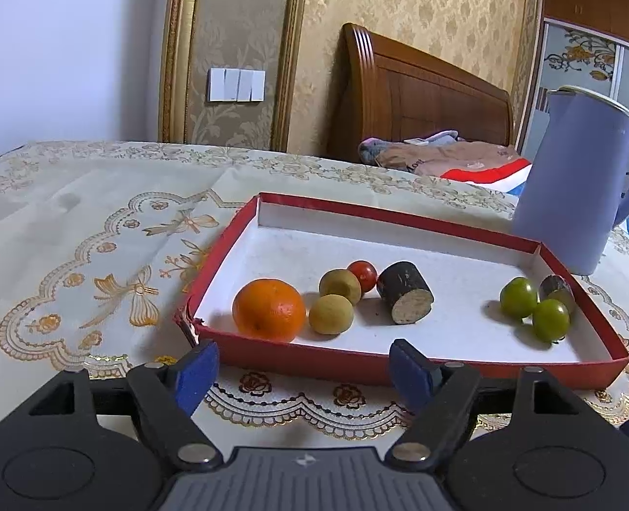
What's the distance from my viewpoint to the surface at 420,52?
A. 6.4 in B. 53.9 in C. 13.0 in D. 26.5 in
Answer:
B.
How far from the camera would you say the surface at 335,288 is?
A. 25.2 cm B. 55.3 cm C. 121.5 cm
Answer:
A.
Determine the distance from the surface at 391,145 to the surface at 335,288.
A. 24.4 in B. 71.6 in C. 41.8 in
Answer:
C.
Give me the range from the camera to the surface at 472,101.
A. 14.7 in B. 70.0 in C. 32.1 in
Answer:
B.
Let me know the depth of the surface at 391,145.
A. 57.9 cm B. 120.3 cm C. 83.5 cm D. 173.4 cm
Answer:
B.
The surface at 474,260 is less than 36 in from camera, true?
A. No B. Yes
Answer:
B.
